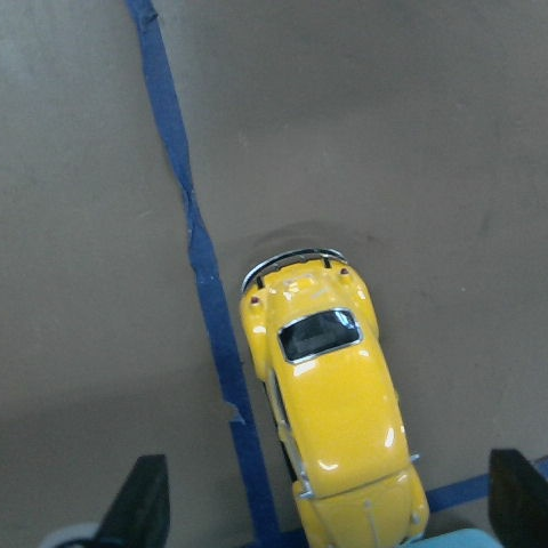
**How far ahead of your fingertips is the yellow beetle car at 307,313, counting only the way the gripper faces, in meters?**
0.027 m

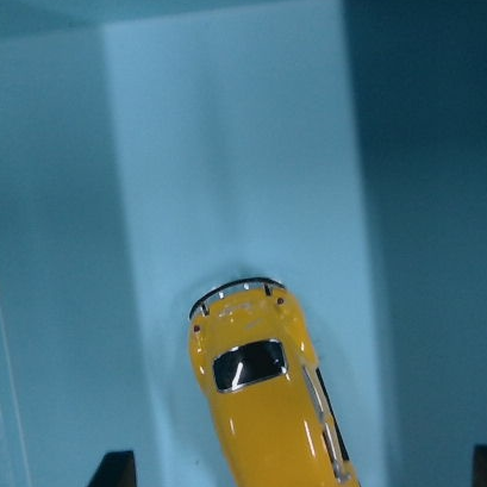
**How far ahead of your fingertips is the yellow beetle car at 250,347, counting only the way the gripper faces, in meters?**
0.044 m

